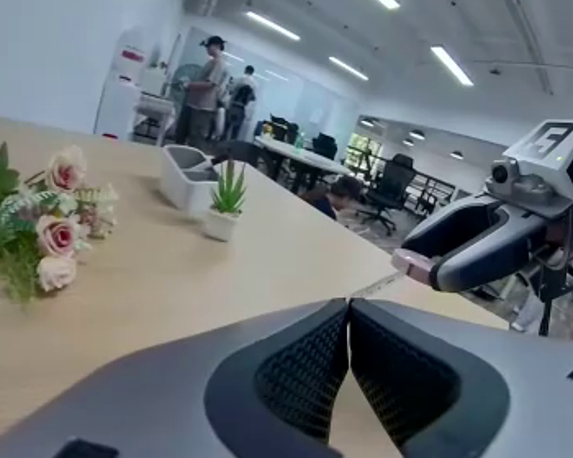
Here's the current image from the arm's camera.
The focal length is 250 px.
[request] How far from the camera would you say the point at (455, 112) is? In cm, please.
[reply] about 386.5 centimeters
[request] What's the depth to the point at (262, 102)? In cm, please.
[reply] about 456.8 centimeters
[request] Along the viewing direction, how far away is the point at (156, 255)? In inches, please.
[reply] about 12.7 inches
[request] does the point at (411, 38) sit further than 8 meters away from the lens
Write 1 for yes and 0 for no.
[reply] 0
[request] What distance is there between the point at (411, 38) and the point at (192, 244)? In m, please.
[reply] about 5.397 meters
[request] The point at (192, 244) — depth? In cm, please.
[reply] about 37.6 centimeters
